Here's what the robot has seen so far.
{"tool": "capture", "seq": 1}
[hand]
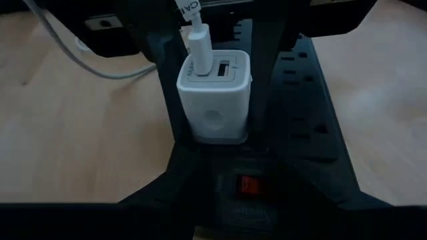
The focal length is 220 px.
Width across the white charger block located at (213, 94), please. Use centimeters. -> ~2.9 centimeters.
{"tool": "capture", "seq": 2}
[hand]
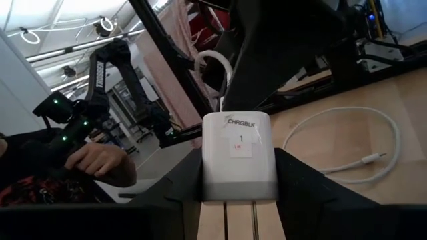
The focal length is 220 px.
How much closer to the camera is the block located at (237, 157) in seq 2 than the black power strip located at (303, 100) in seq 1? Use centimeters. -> 3.9 centimeters.
